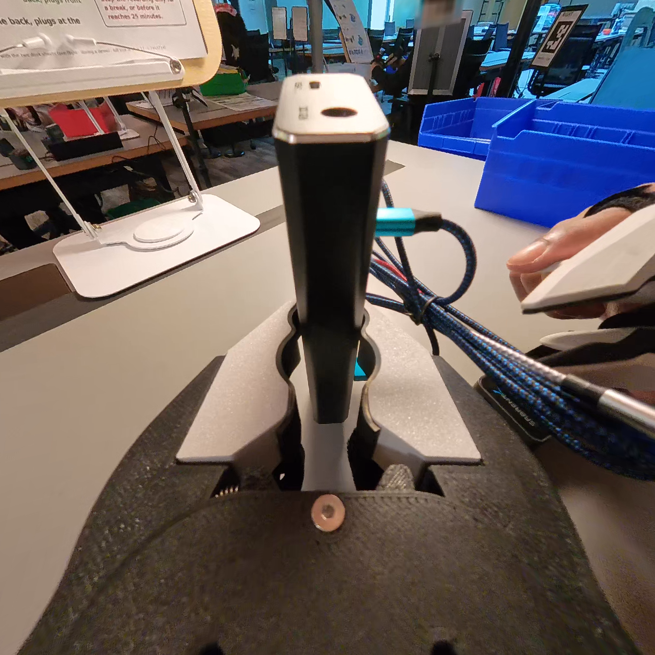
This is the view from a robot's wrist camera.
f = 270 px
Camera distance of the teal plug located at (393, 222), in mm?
85 mm.
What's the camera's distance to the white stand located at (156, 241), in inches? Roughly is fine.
14 in.
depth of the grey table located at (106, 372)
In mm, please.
227 mm.
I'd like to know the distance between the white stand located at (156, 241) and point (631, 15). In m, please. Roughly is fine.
7.09 m.
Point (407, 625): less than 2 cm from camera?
No.
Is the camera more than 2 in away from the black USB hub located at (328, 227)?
Yes.
